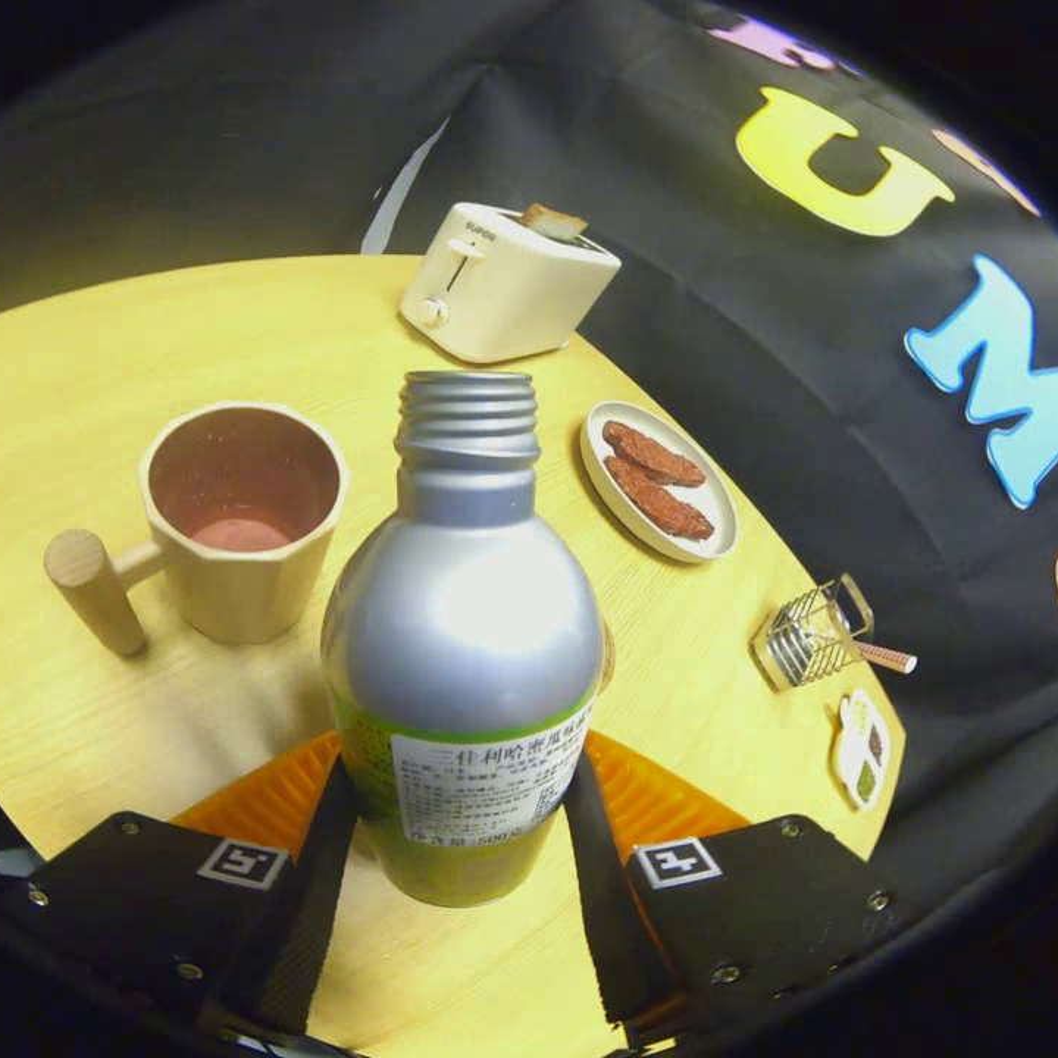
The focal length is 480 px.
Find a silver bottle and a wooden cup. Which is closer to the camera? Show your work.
Silver bottle: pixel (463, 617), depth ≈ 8.2 cm
Wooden cup: pixel (243, 515), depth ≈ 23.7 cm
Compare the depths: 8.2 < 23.7
Closer to the camera: silver bottle
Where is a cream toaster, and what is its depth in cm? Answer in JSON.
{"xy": [504, 282], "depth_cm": 36.2}
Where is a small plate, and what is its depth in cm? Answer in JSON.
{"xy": [709, 541], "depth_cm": 40.4}
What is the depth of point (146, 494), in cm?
13.8
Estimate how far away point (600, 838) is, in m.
0.085
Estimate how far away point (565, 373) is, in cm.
52.1
